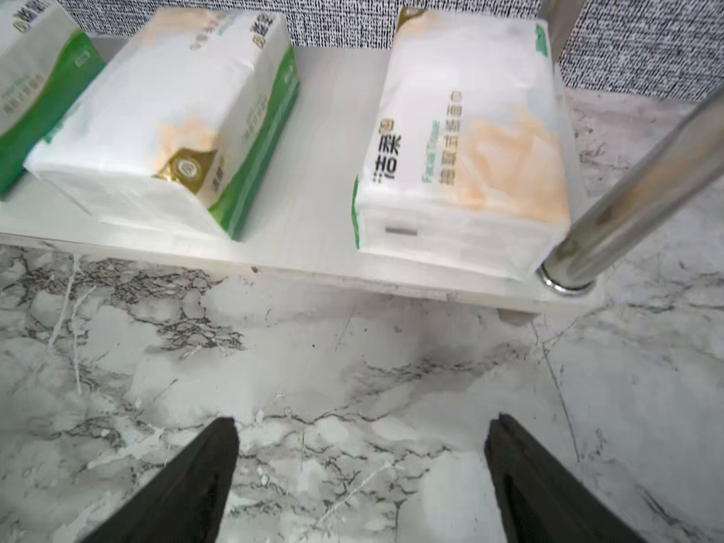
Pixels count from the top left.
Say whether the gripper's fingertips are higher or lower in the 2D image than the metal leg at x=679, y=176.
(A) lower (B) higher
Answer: (A)
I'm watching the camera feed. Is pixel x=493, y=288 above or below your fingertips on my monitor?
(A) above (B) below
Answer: (A)
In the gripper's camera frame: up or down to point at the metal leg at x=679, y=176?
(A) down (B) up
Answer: (B)
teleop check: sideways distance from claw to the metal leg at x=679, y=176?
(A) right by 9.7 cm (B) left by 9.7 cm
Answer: (A)
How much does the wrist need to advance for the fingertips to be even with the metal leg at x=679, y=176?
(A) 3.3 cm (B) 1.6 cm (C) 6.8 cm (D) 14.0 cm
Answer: (A)
